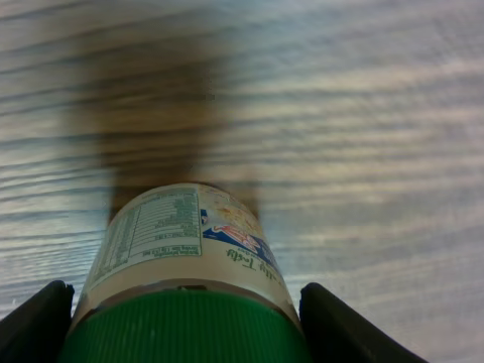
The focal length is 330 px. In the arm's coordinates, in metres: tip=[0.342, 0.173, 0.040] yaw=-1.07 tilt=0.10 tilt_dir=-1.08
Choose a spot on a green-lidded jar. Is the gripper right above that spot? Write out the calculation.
Green-lidded jar: at (185, 301)
Going straight down, the gripper lands at: (184, 218)
Offset right in the image: about -0.004 m
Offset up in the image: about 0.017 m (measured parallel to the ground, though from here the point appears below the landing spot)
Image right, in the arm's axes = (cos(yaw), sin(yaw)) = (cos(-1.07), sin(-1.07)) = (0.480, -0.877)
Image up, in the arm's axes = (-sin(yaw), cos(yaw)) = (0.877, 0.480)
Move = offset right * image right + offset up * image up = -0.004 * (0.480, -0.877) + 0.017 * (0.877, 0.480) = (0.013, 0.012) m
Goal = tip + move = (0.342, 0.173) + (0.013, 0.012) = (0.355, 0.185) m
Distance to move = sqrt(0.013^2 + 0.012^2) = 0.018 m
Lined up (within 0.02 m)? 0.018 < 0.02, so yes
